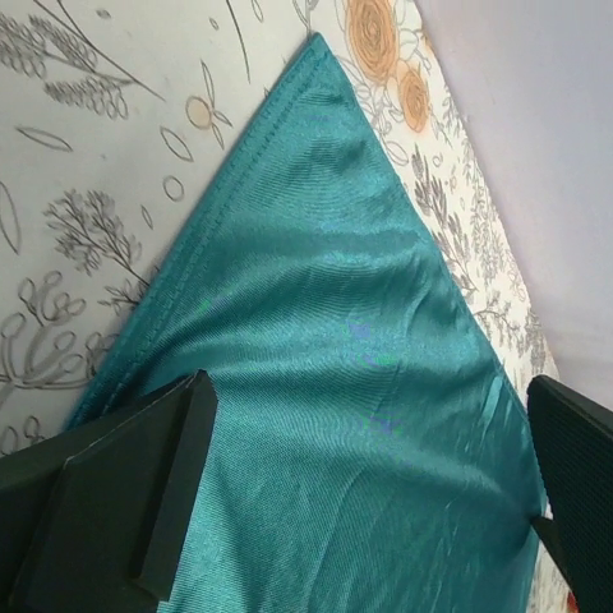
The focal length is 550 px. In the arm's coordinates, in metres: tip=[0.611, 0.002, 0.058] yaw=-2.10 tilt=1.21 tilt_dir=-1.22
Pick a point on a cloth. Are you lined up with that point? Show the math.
Cloth: at (372, 491)
Where the gripper would land if lowered vertically: (248, 367)
Error right in the picture ≈ 0.074 m
Error up in the picture ≈ -0.065 m
Picture right, in the arm's axes = (cos(yaw), sin(yaw)) = (cos(-2.10), sin(-2.10)) = (-0.505, -0.863)
Picture up, in the arm's axes = (-sin(yaw), cos(yaw)) = (0.863, -0.505)
Move = error right · picture right + error up · picture up = 0.074 · (-0.505, -0.863) + (-0.065) · (0.863, -0.505) = (-0.093, -0.031) m
Target = tip + move = (0.611, 0.002) + (-0.093, -0.031) = (0.518, -0.029) m
Distance to move = √((-0.093)² + (-0.031)²) = 0.098 m
Lined up (within 0.02 m)? 0.098 ≥ 0.02, so no
